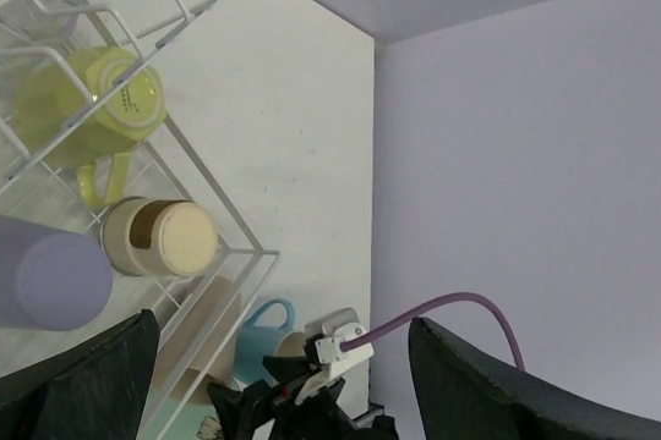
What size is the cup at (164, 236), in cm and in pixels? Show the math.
Real size ≈ 10.6 cm
Edge pixels: (101, 234), (216, 239)
Apparent size = √((216 - 101)² + (239 - 234)²) = 115 px
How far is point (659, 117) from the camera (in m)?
0.66
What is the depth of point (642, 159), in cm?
67.3
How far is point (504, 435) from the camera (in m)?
0.08
